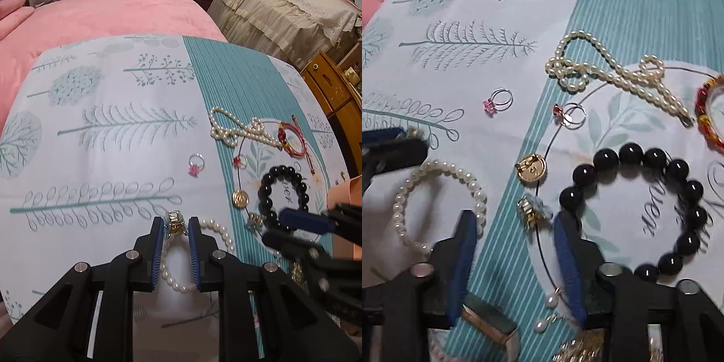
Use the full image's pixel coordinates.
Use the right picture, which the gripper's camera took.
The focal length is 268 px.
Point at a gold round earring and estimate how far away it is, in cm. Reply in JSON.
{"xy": [531, 168], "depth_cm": 16.9}
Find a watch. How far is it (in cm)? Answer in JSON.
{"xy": [485, 347], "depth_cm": 14.2}
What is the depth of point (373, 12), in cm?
60.0
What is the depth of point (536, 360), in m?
0.131
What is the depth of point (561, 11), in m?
0.213
